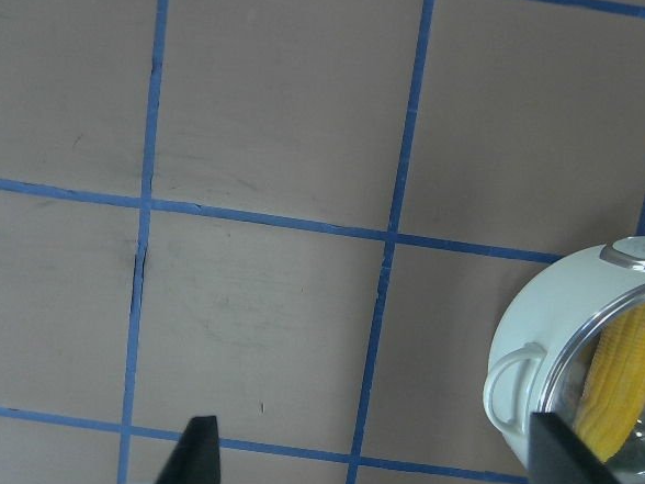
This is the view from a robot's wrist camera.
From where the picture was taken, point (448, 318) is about 19.9 in away.
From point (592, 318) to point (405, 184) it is 7.9 in.
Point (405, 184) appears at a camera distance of 19.2 in.
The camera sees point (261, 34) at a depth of 18.4 in.
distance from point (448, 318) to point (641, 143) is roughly 9.8 in
